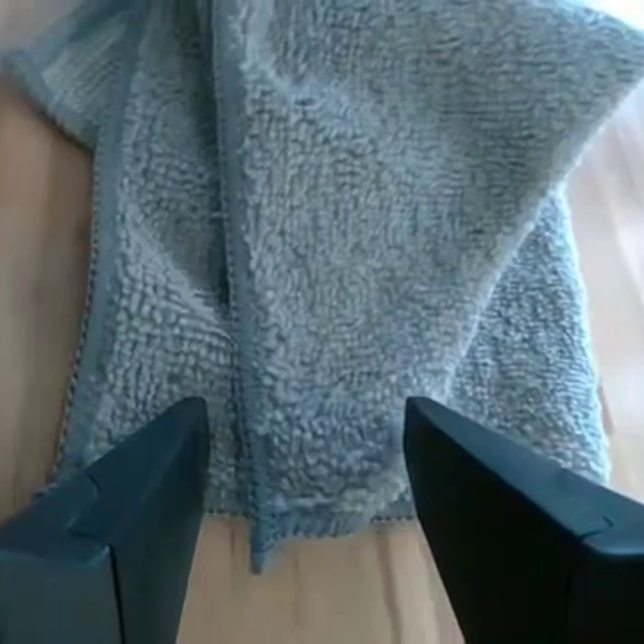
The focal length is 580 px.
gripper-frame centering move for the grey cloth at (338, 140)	right by 8 mm, up by 49 mm
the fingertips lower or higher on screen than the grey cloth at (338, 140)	lower
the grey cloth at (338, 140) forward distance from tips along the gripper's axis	35 mm
